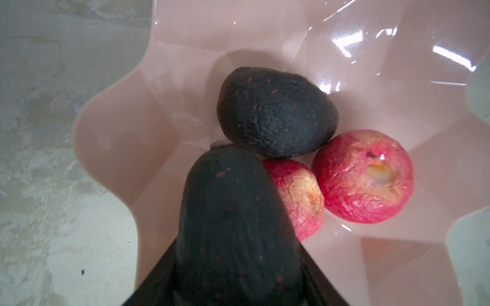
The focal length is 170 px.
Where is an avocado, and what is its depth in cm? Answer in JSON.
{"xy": [278, 116], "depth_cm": 10.3}
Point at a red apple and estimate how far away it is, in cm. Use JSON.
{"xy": [361, 167], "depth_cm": 10.7}
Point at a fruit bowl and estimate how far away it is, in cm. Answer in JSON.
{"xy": [393, 56], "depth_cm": 13.2}
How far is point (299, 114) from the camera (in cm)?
10.3
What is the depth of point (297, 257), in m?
0.068
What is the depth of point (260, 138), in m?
0.107
